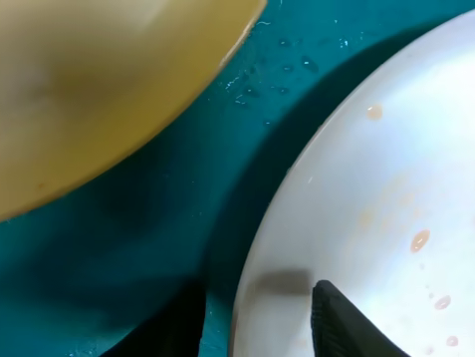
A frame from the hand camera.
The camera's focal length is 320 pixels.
Is the robot's tool lined up with the plate at <420, 210>, allowing 2.3 cm of error? Return JSON. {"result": false}
Measured only along the gripper's pointing direction, how far away from the fingertips is the plate at <420, 210> (centimetres)? Roughly is fine. Return JSON. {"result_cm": 2}
